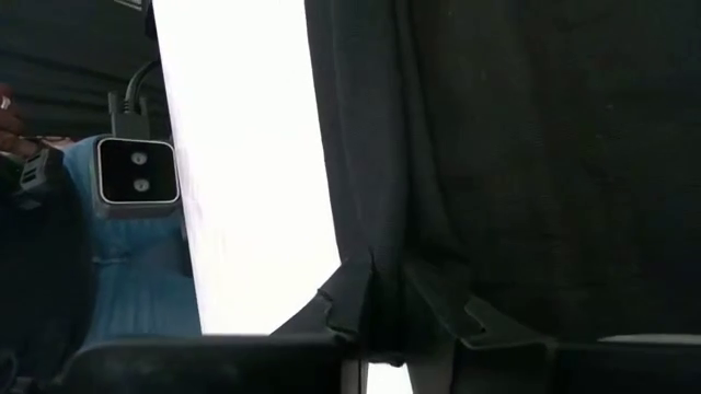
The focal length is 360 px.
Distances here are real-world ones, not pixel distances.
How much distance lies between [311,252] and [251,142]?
0.227ft

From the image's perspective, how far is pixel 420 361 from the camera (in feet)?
0.263

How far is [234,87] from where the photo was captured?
19.2 cm

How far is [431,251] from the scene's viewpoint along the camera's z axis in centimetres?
11.3

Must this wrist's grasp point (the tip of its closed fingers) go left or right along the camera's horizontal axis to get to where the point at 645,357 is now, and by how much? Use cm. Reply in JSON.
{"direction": "right", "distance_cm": 1.8}

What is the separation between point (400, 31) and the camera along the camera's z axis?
0.380 feet

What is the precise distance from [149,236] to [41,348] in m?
0.297

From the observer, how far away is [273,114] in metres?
0.170

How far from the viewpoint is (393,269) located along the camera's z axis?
10.2 cm

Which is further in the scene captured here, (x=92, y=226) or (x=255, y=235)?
(x=92, y=226)

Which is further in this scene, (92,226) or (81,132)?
(81,132)

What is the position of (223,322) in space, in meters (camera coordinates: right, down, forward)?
(-0.073, 0.070, 0.200)

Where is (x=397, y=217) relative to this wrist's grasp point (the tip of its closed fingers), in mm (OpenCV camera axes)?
(4, -13, 3)

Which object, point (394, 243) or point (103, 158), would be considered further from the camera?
point (103, 158)

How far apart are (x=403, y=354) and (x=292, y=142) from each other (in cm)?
10.3

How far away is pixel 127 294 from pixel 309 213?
31.83 inches

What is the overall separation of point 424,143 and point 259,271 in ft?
0.358

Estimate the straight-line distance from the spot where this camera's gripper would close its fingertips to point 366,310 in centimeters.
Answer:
3.9

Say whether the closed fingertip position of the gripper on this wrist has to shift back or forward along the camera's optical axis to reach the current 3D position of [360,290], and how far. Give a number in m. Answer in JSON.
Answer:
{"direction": "back", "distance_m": 0.035}

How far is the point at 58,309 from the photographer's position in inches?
25.63

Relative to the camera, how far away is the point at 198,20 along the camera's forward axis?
0.219 metres

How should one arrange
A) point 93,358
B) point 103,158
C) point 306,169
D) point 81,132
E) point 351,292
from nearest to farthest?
point 93,358, point 351,292, point 306,169, point 103,158, point 81,132

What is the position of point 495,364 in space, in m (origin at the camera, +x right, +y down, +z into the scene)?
(0.020, 0.023, 0.048)

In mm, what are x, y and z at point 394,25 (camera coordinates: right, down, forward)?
(14, -57, 116)

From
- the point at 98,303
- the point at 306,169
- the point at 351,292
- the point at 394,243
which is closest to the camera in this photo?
the point at 351,292

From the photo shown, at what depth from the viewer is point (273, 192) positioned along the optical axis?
16.9cm
